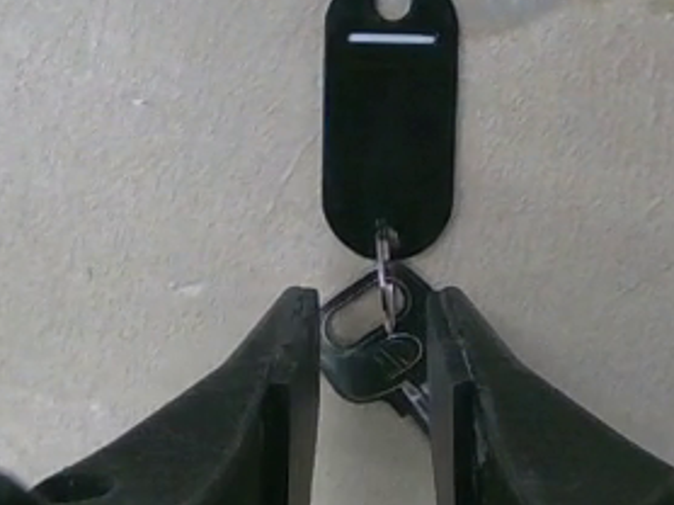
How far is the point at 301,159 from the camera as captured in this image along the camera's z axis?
162 millimetres

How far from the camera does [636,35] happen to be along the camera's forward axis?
156 mm

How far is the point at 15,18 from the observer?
0.524ft

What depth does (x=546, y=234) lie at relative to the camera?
0.535 feet

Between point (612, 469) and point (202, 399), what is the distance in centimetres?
4.2

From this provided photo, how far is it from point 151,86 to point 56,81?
1.6cm

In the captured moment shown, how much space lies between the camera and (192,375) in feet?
0.558

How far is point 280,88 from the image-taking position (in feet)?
0.526

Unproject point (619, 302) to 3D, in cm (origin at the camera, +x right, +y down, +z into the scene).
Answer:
(4.9, 0.9, 16.5)

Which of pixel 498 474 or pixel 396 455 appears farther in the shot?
pixel 396 455

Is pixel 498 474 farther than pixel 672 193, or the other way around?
pixel 672 193

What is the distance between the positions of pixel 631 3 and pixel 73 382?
116 millimetres

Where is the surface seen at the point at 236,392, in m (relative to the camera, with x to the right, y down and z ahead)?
(-0.010, 0.014, 0.101)

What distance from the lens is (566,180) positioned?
0.161m

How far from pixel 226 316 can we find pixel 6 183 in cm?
4.4

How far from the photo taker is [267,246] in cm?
16.5

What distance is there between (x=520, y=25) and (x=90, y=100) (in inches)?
2.89

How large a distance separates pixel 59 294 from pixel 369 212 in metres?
0.056

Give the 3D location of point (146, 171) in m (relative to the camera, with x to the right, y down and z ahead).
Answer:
(-0.032, -0.014, 0.164)

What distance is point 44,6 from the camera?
159 millimetres
